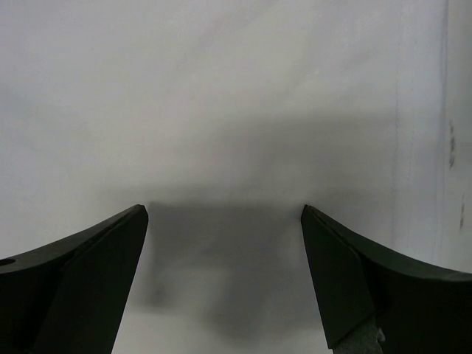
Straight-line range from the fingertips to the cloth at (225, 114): 2 in.
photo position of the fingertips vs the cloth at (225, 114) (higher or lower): Lower.
